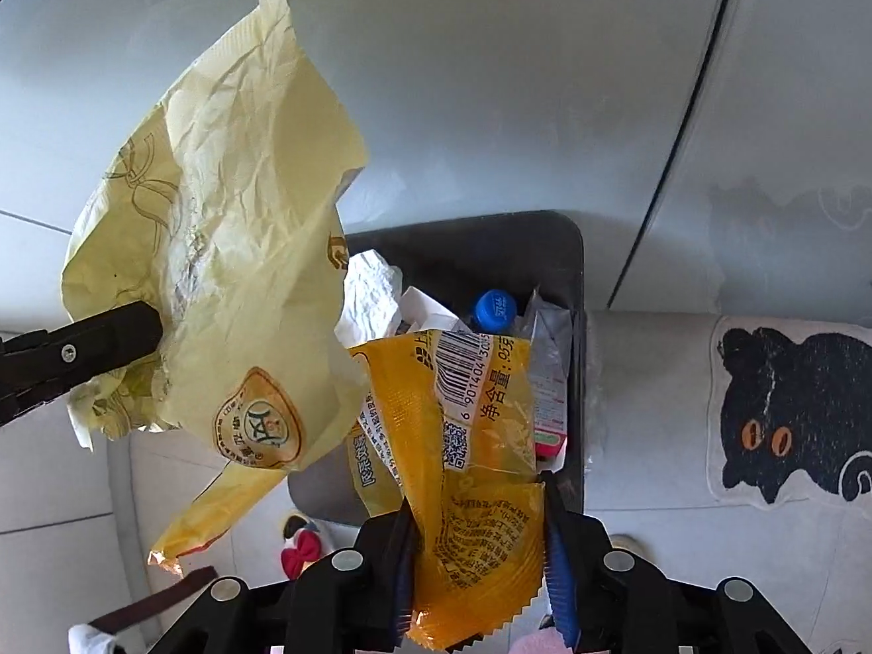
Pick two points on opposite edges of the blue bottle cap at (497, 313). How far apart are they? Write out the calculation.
True span ≈ 3.1 cm
Edge pixels: (476, 303), (512, 321)
Span in pixels = √((512 − 476)² + (321 − 303)²) = 40 px
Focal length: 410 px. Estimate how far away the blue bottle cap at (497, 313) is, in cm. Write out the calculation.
Distance from the camera = focal length × true span ÷ span in pixels = 410 × 3.1 ÷ 40 = 31.8 cm
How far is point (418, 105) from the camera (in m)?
0.131
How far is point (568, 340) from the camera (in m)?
0.329
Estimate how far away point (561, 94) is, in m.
0.122
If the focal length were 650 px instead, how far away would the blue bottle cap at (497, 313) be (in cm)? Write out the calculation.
Distance from the camera = focal length × true span ÷ span in pixels = 650 × 3.1 ÷ 40 = 50.4 cm
